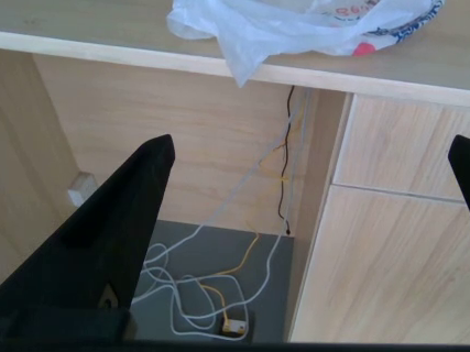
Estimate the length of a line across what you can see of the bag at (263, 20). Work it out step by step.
True span ≈ 27.5 cm
Opposite edges: (167, 20), (429, 20)
Span in the image = 429 - 167 = 262 px
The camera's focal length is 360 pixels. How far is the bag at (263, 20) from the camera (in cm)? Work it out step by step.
Distance from the camera = focal length * true span / span in the image = 360 * 27.5 / 262 = 37.8 cm
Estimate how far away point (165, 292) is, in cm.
116.5
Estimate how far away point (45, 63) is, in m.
0.936
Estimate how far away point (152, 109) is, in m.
1.009
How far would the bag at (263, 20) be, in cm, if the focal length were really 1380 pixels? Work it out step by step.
Distance from the camera = focal length * true span / span in the image = 1380 * 27.5 / 262 = 144.8 cm
